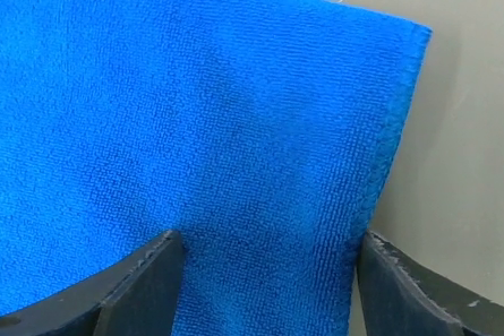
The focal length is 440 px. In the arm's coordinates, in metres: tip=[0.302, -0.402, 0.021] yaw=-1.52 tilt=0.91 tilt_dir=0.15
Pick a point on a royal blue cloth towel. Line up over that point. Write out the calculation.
Royal blue cloth towel: at (123, 114)
Where the gripper would land: (266, 240)
Offset right in the picture ≈ -0.050 m
Offset up in the picture ≈ 0.043 m
Picture right, in the arm's axes = (cos(yaw), sin(yaw)) = (cos(-1.52), sin(-1.52)) = (0.051, -0.999)
Picture up, in the arm's axes = (-sin(yaw), cos(yaw)) = (0.999, 0.051)
Move = offset right · picture right + offset up · picture up = -0.050 · (0.051, -0.999) + 0.043 · (0.999, 0.051) = (0.040, 0.052) m
Target = tip + move = (0.302, -0.402) + (0.040, 0.052) = (0.342, -0.350) m
Length of the move = √(0.040² + 0.052²) = 0.066 m
Lined up before the move (within 0.02 m)? 0.066 ≥ 0.02, so no
